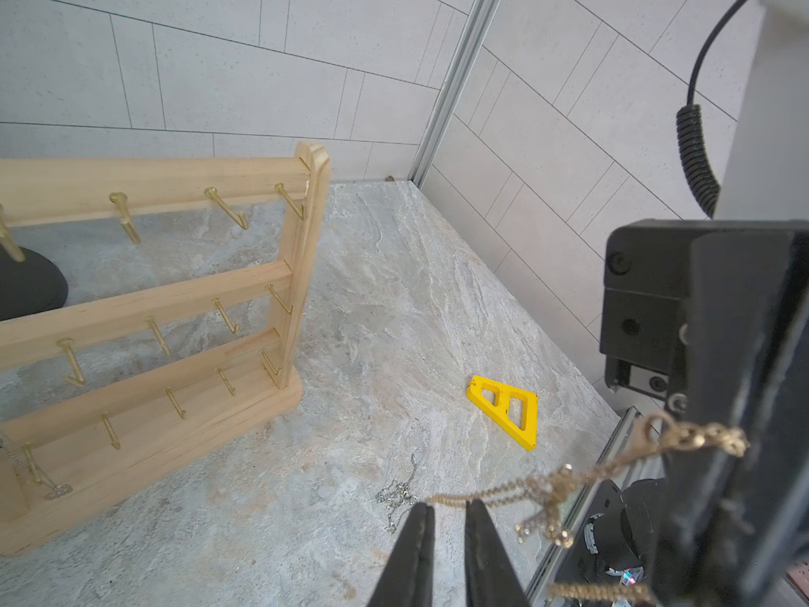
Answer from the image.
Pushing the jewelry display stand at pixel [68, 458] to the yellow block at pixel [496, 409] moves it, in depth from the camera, farther
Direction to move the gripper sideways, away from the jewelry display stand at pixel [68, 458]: right.
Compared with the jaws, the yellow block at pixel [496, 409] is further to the right in the image.
